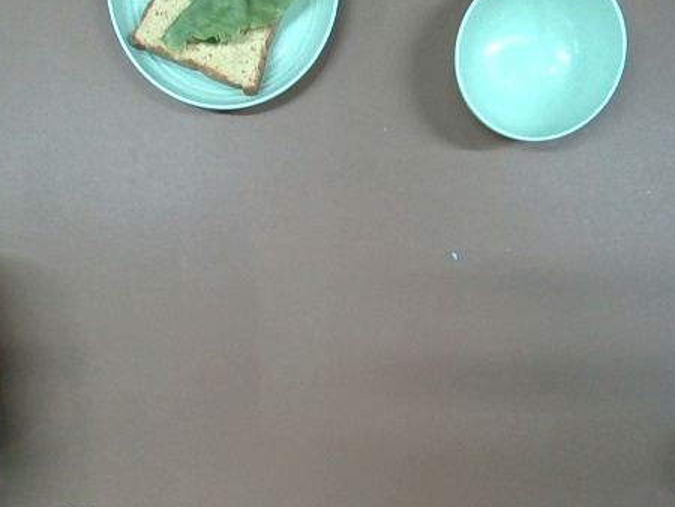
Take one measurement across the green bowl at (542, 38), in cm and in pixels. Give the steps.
True size: about 13.4 cm
Edge pixels: (455, 51), (626, 51)
Apparent size = 626 - 455 = 171 px
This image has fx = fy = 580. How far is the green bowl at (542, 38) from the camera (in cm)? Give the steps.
Depth = focal length * true size / apparent size = 580 * 13.4 / 171 = 45.5 cm
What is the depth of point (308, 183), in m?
0.538
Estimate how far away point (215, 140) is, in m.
0.534
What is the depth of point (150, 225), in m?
0.552
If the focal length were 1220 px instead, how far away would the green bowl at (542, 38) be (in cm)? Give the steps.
Depth = focal length * true size / apparent size = 1220 * 13.4 / 171 = 95.6 cm
